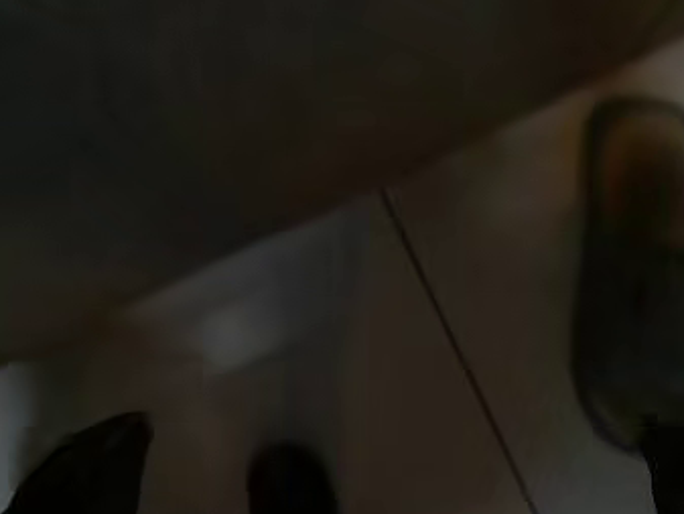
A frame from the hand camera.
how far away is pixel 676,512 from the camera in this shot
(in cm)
10cm

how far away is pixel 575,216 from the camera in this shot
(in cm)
61cm

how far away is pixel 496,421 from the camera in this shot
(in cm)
61cm

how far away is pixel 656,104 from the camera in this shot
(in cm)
62cm

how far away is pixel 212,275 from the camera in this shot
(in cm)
64cm

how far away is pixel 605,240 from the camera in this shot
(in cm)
58cm

